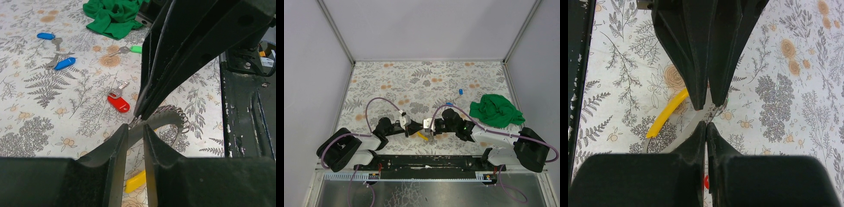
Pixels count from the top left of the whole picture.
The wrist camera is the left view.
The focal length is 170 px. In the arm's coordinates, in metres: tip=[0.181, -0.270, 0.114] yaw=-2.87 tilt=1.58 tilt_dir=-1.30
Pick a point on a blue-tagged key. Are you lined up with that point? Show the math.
Blue-tagged key: pixel (45, 36)
Spot straight below the gripper: (134, 134)
Error right in the picture ≈ -0.221 m
Error up in the picture ≈ 0.312 m
Picture right, in the arm's axes = (cos(yaw), sin(yaw)) = (cos(-2.87), sin(-2.87)) = (-0.963, -0.268)
Picture up, in the arm's axes = (-sin(yaw), cos(yaw)) = (0.268, -0.963)
Move = error right * picture right + error up * picture up = -0.221 * (-0.963, -0.268) + 0.312 * (0.268, -0.963) = (0.296, -0.241) m
Goal = tip + move = (0.181, -0.270) + (0.296, -0.241) = (0.477, -0.511) m
Distance to move = sqrt(0.296^2 + (-0.241)^2) = 0.382 m
Lined up (within 0.02 m)? 0.382 >= 0.02, so no
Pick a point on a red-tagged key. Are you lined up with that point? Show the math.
Red-tagged key: pixel (118, 101)
Spot straight below the gripper: (134, 134)
Error right in the picture ≈ -0.028 m
Error up in the picture ≈ 0.111 m
Picture right, in the arm's axes = (cos(yaw), sin(yaw)) = (cos(-2.87), sin(-2.87)) = (-0.963, -0.268)
Picture up, in the arm's axes = (-sin(yaw), cos(yaw)) = (0.268, -0.963)
Move = error right * picture right + error up * picture up = -0.028 * (-0.963, -0.268) + 0.111 * (0.268, -0.963) = (0.057, -0.099) m
Goal = tip + move = (0.181, -0.270) + (0.057, -0.099) = (0.238, -0.369) m
Distance to move = sqrt(0.057^2 + (-0.099)^2) = 0.114 m
Lined up (within 0.02 m)? 0.114 >= 0.02, so no
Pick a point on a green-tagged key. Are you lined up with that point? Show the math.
Green-tagged key: pixel (129, 49)
Spot straight below the gripper: (134, 134)
Error right in the picture ≈ -0.013 m
Error up in the picture ≈ 0.265 m
Picture right, in the arm's axes = (cos(yaw), sin(yaw)) = (cos(-2.87), sin(-2.87)) = (-0.963, -0.268)
Picture up, in the arm's axes = (-sin(yaw), cos(yaw)) = (0.268, -0.963)
Move = error right * picture right + error up * picture up = -0.013 * (-0.963, -0.268) + 0.265 * (0.268, -0.963) = (0.084, -0.252) m
Goal = tip + move = (0.181, -0.270) + (0.084, -0.252) = (0.265, -0.522) m
Distance to move = sqrt(0.084^2 + (-0.252)^2) = 0.266 m
Lined up (within 0.02 m)? 0.266 >= 0.02, so no
